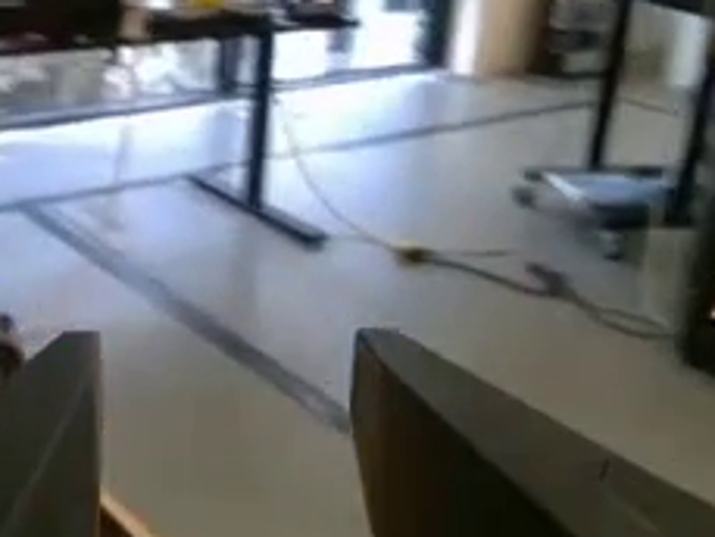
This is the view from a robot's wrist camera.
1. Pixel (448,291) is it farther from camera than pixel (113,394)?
yes
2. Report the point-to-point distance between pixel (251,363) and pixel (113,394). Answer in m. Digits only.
0.43
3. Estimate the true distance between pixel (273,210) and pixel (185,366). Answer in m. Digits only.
1.26
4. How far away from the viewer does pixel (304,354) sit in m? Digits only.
2.98
